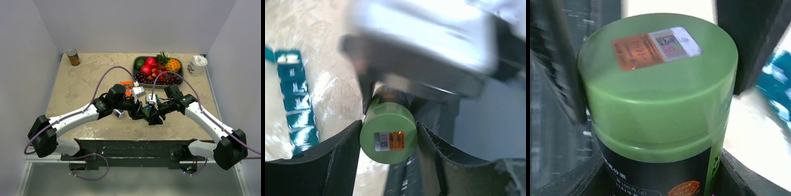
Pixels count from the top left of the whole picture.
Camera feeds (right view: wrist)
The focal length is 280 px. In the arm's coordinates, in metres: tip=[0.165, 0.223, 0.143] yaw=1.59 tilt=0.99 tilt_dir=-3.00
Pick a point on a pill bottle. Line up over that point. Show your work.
Pill bottle: at (661, 178)
Going straight down, the gripper lands at: (664, 151)
Error right in the picture ≈ 0.009 m
Error up in the picture ≈ -0.008 m
Picture right, in the arm's axes = (cos(yaw), sin(yaw)) = (cos(1.59), sin(1.59)) = (-0.019, 1.000)
Picture up, in the arm's axes = (-sin(yaw), cos(yaw)) = (-1.000, -0.019)
Move = error right * picture right + error up * picture up = 0.009 * (-0.019, 1.000) + (-0.008) * (-1.000, -0.019) = (0.008, 0.009) m
Goal = tip + move = (0.165, 0.223) + (0.008, 0.009) = (0.173, 0.232) m
Distance to move = sqrt(0.008^2 + 0.009^2) = 0.012 m
Lined up before moving (within 0.02 m)? 0.012 < 0.02, so yes
